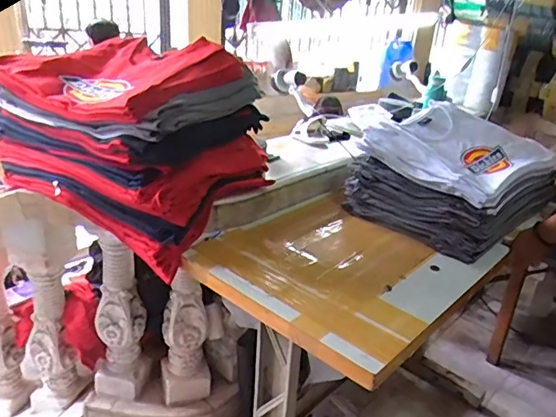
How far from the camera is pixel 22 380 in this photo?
5.669 ft

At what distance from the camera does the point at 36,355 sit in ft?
5.102

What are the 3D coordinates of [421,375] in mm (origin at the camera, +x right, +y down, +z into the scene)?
(532, 620, 1839)

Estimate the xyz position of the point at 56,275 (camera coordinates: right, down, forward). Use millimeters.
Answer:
(-624, 191, 1465)

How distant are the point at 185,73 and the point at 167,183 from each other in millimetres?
230

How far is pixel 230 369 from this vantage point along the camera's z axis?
1613mm

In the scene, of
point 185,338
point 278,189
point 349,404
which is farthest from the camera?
point 349,404

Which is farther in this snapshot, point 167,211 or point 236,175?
point 236,175

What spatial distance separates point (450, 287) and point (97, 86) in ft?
3.136

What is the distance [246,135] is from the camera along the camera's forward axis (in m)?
1.264

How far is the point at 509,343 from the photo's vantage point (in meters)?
2.072

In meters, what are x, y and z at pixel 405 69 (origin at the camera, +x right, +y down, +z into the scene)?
(0.514, -0.561, 2.001)

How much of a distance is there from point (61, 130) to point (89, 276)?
645mm

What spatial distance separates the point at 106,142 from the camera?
3.425 feet

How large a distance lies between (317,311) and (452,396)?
3.490 feet

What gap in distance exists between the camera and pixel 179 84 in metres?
1.023

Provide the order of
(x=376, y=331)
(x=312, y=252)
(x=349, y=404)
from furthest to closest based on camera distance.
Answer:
(x=349, y=404)
(x=312, y=252)
(x=376, y=331)

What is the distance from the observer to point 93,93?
3.909ft

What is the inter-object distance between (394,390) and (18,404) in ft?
4.177

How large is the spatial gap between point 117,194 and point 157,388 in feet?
2.589

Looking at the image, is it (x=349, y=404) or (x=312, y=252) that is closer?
(x=312, y=252)

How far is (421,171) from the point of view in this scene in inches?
49.73

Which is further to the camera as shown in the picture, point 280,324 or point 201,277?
point 201,277
